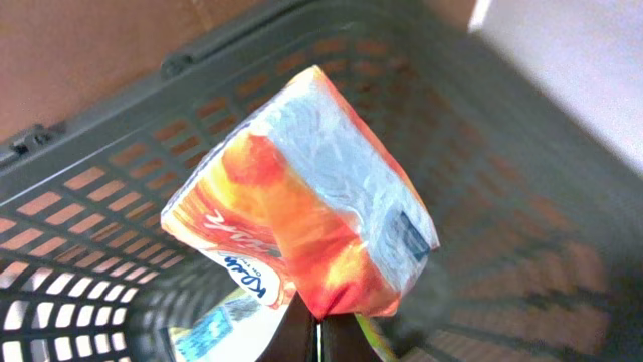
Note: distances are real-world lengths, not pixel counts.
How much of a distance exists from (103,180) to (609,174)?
331 millimetres

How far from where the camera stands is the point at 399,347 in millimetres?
357

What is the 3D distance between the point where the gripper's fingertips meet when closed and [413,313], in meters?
0.314

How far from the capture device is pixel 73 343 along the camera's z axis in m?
0.318

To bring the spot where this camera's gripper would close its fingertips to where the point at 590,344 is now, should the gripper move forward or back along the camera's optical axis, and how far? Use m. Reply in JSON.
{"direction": "forward", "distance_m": 0.071}

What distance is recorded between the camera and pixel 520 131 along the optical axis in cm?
19.0

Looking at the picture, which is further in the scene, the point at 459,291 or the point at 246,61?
the point at 459,291

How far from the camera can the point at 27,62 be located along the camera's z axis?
0.277m

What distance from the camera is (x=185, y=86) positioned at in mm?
228

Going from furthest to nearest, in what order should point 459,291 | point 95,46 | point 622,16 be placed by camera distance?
point 622,16 > point 459,291 > point 95,46

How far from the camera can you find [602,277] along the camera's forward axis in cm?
16.8

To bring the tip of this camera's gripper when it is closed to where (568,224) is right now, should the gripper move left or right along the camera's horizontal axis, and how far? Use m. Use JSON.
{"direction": "right", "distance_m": 0.144}

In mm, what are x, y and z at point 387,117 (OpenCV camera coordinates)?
(64, -63, 320)

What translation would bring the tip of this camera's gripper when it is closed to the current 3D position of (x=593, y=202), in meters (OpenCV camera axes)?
(0.143, -0.023, 0.074)

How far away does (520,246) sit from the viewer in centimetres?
23.5

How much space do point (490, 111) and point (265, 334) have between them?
0.965ft

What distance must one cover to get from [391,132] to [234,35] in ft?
0.572

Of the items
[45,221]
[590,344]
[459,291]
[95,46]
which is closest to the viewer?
[590,344]

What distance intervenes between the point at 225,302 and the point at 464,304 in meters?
0.251

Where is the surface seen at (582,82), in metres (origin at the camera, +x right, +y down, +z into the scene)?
(0.370, -0.141, 0.459)

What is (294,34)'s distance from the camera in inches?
9.36

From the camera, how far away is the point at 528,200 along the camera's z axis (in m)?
0.210

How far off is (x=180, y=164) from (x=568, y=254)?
0.949ft

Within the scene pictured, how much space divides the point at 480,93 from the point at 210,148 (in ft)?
0.706

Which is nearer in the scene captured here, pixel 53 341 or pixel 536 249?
pixel 536 249

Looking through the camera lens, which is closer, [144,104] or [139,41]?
[144,104]

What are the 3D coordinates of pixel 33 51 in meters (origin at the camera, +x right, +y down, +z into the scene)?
(-0.245, -0.110, 0.274)
